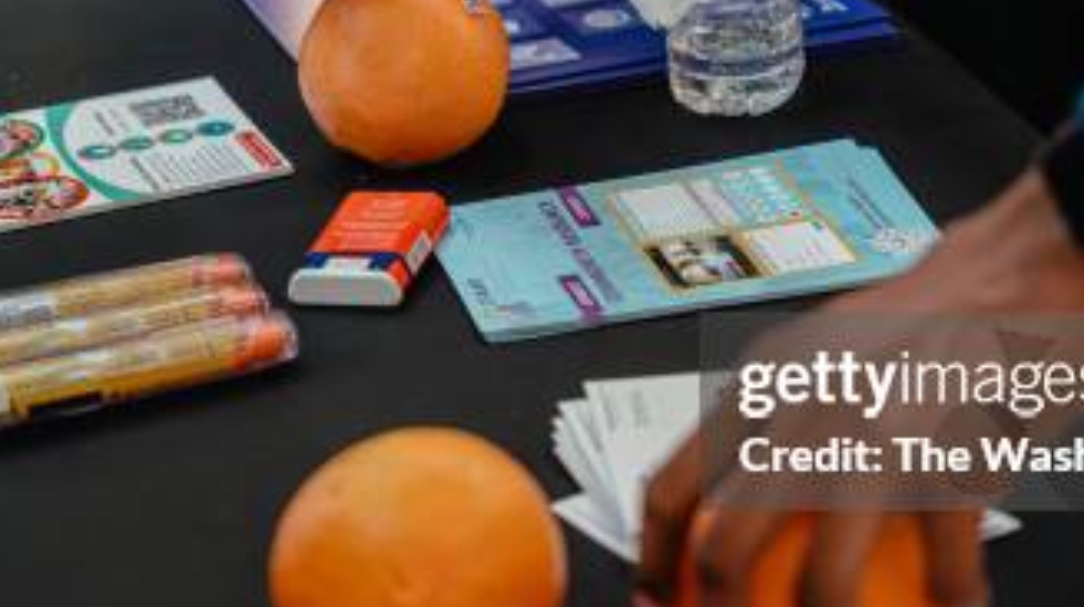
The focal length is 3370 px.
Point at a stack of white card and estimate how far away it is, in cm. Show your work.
Position in the image: (638, 452)
Edge pixels: (555, 442), (1022, 525)
Apparent size = √((1022 − 555)² + (525 − 442)²) = 474 px
Physical size ≈ 16.9 cm
Depth = focal length × physical size ÷ apparent size = 3370 × 16.9 ÷ 474 = 120.2 cm
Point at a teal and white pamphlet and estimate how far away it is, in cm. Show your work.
Position in the image: (681, 240)
Edge pixels: (449, 273), (913, 207)
Apparent size = √((913 − 449)² + (273 − 207)²) = 469 px
Physical size ≈ 18.7 cm
Depth = focal length × physical size ÷ apparent size = 3370 × 18.7 ÷ 469 = 134.4 cm
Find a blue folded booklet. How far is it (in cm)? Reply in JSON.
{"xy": [561, 1], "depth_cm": 156.7}
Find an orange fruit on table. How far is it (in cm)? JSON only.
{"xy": [419, 575], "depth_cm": 106.3}
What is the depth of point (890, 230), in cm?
134.0
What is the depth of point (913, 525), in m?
1.04
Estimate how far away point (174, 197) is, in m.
1.42
